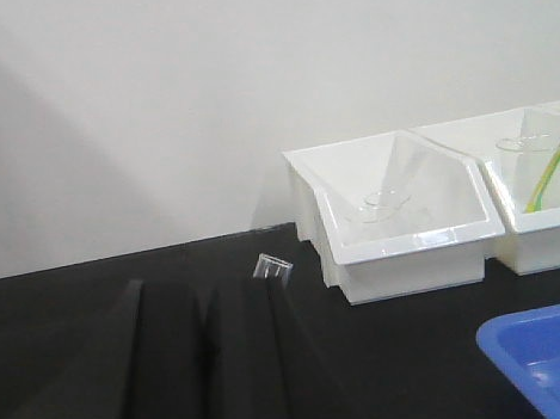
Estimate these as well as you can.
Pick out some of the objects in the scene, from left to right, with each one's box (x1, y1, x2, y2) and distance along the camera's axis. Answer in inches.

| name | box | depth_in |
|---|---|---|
| white plastic bin | [284, 131, 504, 304] | 27.2 |
| clear plastic cup | [358, 189, 411, 223] | 28.8 |

